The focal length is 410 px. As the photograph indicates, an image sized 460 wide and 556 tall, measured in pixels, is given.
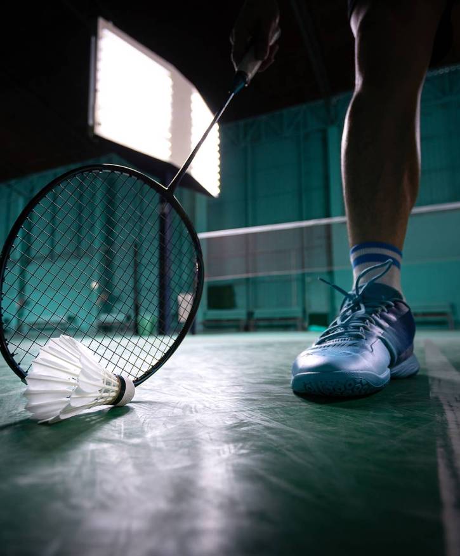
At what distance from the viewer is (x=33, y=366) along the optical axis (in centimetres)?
40

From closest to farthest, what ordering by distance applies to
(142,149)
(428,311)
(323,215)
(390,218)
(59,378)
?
(59,378) < (390,218) < (142,149) < (428,311) < (323,215)

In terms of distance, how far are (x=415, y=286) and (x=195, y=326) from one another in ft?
11.3

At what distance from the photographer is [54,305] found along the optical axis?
19.5 ft

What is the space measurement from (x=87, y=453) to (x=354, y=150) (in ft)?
2.18

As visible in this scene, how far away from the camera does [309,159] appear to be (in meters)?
6.48

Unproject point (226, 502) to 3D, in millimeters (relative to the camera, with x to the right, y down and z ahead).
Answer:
(-2, 119, 218)

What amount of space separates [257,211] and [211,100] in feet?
8.71

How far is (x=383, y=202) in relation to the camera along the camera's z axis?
0.72 meters

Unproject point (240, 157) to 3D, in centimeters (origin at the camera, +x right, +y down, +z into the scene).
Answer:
(18, -209, 707)

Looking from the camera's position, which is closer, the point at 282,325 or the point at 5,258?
the point at 5,258

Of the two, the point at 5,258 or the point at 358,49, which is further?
the point at 358,49

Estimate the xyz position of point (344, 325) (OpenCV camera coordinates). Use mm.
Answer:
(171, 71, 613)

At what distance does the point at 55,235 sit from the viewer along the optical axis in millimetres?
7930

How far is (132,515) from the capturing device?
8.0 inches

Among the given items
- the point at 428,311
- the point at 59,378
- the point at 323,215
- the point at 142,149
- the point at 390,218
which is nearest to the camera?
the point at 59,378

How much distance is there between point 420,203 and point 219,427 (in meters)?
6.21

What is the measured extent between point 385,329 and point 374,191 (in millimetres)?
256

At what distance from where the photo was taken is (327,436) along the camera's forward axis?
344mm

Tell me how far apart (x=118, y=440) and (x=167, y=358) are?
0.23 metres

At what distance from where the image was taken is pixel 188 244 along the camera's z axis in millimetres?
6113

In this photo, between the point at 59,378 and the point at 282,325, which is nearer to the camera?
the point at 59,378

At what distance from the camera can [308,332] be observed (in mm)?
4844
